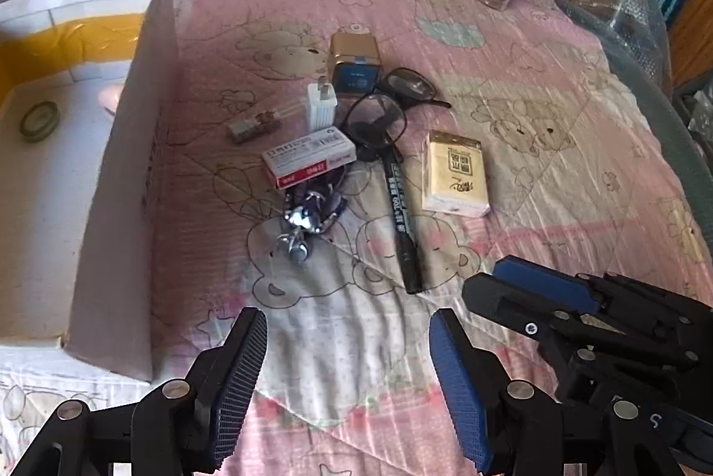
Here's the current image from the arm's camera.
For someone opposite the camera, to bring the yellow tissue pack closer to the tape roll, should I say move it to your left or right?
Right.
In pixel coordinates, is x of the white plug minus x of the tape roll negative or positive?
Positive.
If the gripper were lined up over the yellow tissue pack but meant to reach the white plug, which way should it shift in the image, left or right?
Left.
